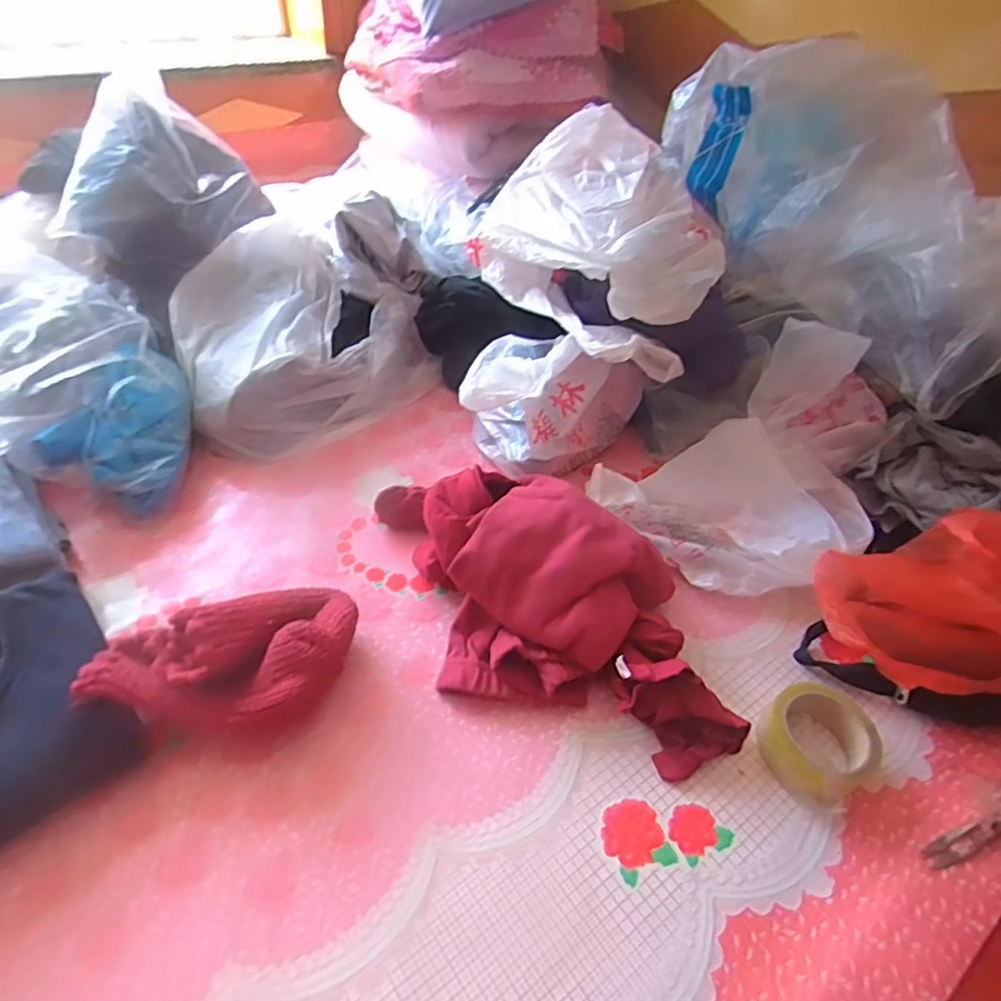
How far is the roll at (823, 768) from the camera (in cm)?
61.1
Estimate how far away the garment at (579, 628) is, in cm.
67.5
